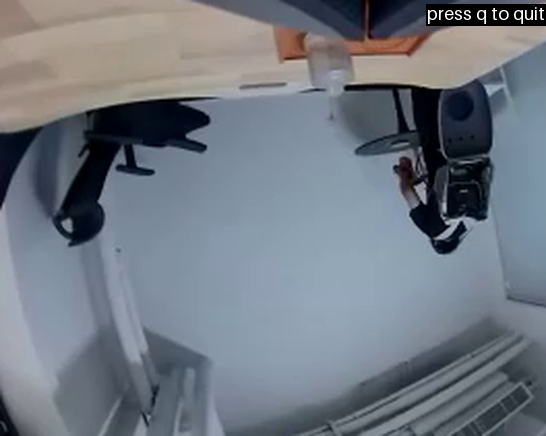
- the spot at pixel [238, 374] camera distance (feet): 7.5
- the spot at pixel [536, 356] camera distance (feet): 6.7
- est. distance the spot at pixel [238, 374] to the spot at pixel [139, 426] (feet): 2.7
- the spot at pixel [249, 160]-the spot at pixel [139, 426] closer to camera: spot at pixel [139, 426]
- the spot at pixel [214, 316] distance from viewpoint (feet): 7.4
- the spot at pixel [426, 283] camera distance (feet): 8.1
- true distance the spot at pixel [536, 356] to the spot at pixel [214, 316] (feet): 9.1
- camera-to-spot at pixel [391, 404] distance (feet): 6.9
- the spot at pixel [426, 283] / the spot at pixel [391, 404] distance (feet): 3.4
